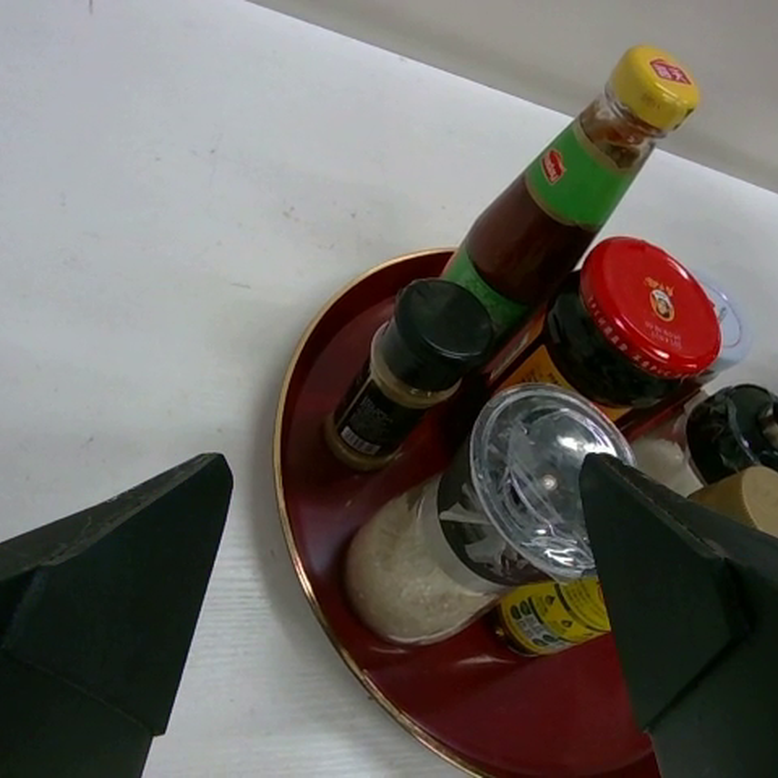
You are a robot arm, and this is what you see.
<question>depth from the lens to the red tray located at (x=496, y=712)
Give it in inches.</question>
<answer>11.2 inches</answer>
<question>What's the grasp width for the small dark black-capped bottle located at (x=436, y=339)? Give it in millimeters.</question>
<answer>35 millimeters</answer>
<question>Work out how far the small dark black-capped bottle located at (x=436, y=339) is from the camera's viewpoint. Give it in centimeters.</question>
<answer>23.3 centimeters</answer>
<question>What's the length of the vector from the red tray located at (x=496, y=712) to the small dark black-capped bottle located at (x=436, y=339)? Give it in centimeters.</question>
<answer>17.4 centimeters</answer>
